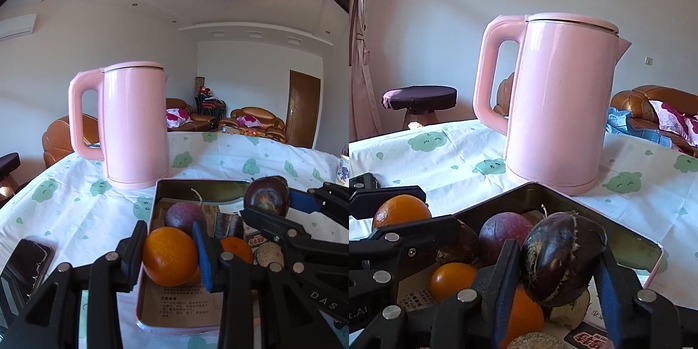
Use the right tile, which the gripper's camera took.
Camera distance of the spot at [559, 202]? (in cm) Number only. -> 25.4
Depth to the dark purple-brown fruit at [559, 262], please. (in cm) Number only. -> 9.4
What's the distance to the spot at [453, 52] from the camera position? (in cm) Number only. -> 210.0
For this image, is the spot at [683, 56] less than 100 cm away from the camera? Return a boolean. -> False
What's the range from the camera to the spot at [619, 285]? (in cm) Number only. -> 8.0
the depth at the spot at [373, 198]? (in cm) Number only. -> 13.9
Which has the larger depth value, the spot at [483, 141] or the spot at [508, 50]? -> spot at [508, 50]
